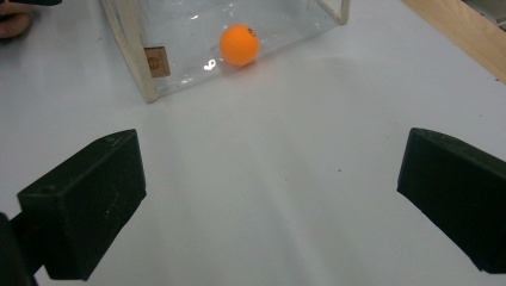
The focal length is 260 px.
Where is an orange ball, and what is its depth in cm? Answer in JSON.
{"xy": [239, 44], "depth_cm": 25.2}
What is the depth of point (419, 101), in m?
0.26
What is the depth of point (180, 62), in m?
0.28
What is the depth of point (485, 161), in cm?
6.5
